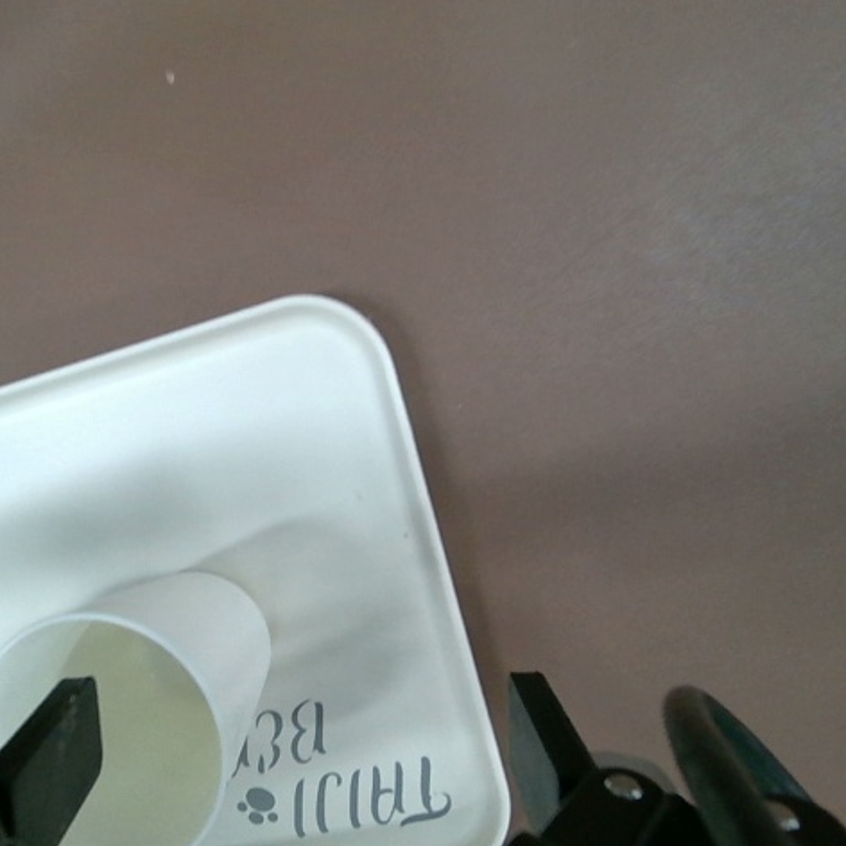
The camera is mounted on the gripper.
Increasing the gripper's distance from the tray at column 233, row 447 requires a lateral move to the right.
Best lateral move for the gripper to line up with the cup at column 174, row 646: left.
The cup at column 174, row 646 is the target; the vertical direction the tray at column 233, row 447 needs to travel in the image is down.
